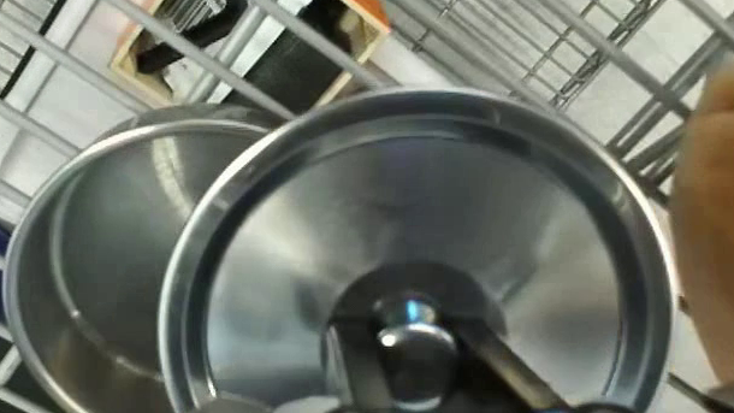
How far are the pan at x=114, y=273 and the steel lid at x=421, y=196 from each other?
A string stretched from the pan at x=114, y=273 to the steel lid at x=421, y=196 would measure 105 millimeters.
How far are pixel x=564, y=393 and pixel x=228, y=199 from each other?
A string stretched from pixel x=564, y=393 to pixel x=228, y=199 would measure 84 millimeters.
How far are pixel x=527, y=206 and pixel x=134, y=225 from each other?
A string stretched from pixel x=527, y=206 to pixel x=134, y=225 would measure 107 millimeters.
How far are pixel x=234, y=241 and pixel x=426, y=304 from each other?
A string stretched from pixel x=234, y=241 to pixel x=426, y=304 would measure 42 millimeters.
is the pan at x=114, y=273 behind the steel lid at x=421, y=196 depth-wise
Yes
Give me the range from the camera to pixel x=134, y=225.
Measured from the camera, pixel x=134, y=225 is 234 millimeters away.
